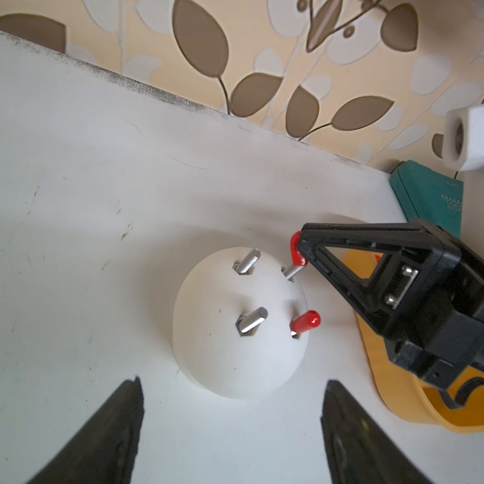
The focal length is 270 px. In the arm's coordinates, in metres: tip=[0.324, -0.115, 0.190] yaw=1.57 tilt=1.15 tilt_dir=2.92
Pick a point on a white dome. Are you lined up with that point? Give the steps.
White dome: pixel (236, 364)
Where the gripper would land if lowered vertically: (143, 427)
Error right in the image ≈ 0.040 m
Error up in the image ≈ 0.030 m
Image right, in the arm's axes = (cos(yaw), sin(yaw)) = (cos(1.57), sin(1.57)) = (0.001, 1.000)
Image up, in the arm's axes = (-sin(yaw), cos(yaw)) = (-1.000, 0.001)
Move = error right · image right + error up · image up = 0.040 · (0.001, 1.000) + 0.030 · (-1.000, 0.001) = (-0.030, 0.040) m
Target = tip + move = (0.324, -0.115) + (-0.030, 0.040) = (0.294, -0.075) m
Distance to move = √((-0.030)² + 0.040²) = 0.050 m
Lined up (within 0.02 m)? 0.050 ≥ 0.02, so no
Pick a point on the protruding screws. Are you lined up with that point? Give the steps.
Protruding screws: pixel (291, 273)
Where the gripper would land if lowered vertically: (143, 427)
Error right in the image ≈ 0.076 m
Error up in the image ≈ 0.091 m
Image right, in the arm's axes = (cos(yaw), sin(yaw)) = (cos(1.57), sin(1.57)) = (0.001, 1.000)
Image up, in the arm's axes = (-sin(yaw), cos(yaw)) = (-1.000, 0.001)
Move = error right · image right + error up · image up = 0.076 · (0.001, 1.000) + 0.091 · (-1.000, 0.001) = (-0.091, 0.076) m
Target = tip + move = (0.324, -0.115) + (-0.091, 0.076) = (0.233, -0.039) m
Distance to move = √((-0.091)² + 0.076²) = 0.119 m
Lined up (within 0.02 m)? 0.119 ≥ 0.02, so no
